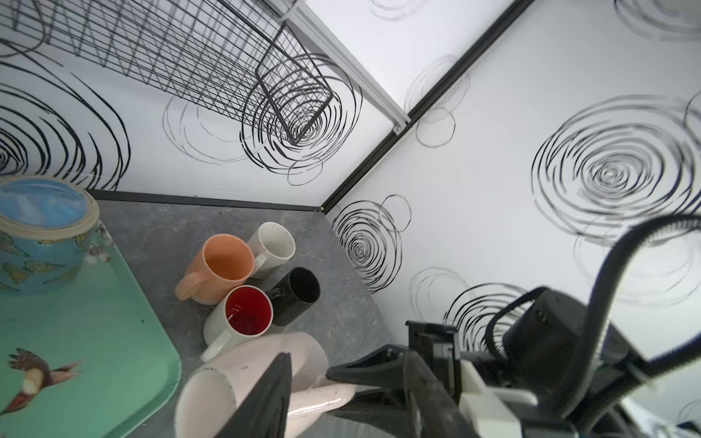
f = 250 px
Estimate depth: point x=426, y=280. 78.2 cm
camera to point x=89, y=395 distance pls 28.3 cm
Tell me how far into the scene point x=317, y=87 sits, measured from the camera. 53.7 cm
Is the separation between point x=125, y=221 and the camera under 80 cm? yes
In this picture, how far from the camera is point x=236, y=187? 63.9 cm
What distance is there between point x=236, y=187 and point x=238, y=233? 12.8 cm
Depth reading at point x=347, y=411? 17.8 cm
